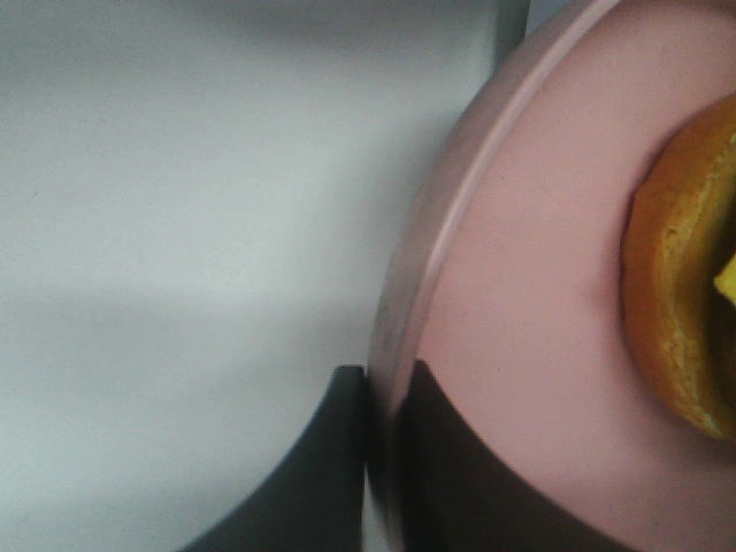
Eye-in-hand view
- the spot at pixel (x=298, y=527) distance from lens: 0.063m
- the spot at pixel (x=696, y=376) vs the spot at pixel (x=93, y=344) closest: the spot at pixel (x=696, y=376)
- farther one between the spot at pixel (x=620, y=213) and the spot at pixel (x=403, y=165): the spot at pixel (x=403, y=165)
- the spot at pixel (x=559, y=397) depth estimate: 0.142m
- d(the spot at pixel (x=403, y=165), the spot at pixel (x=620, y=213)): 0.096m
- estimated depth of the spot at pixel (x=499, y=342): 0.131m
